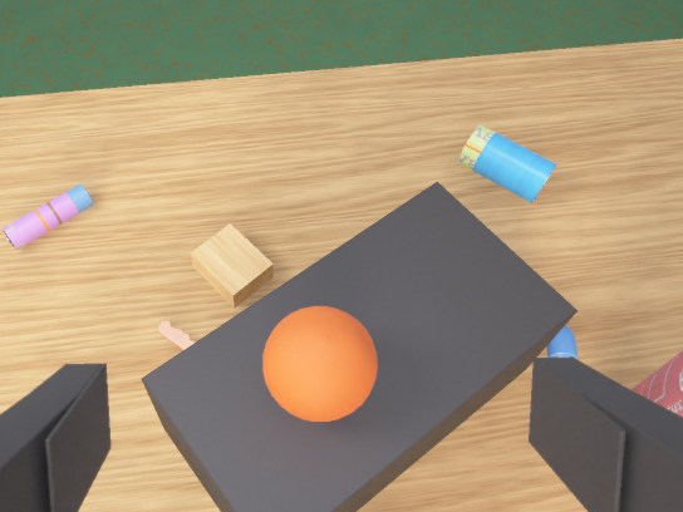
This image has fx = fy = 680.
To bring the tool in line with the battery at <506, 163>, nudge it right.
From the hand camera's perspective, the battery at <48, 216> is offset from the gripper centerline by 1.4 cm up.
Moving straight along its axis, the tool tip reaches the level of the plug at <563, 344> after 19.0 cm.
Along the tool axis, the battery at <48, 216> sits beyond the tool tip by 24.1 cm.
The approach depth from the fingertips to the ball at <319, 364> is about 8.2 cm.
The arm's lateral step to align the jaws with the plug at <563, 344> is 13.7 cm right.
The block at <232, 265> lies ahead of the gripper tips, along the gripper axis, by 21.8 cm.
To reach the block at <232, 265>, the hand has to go left.
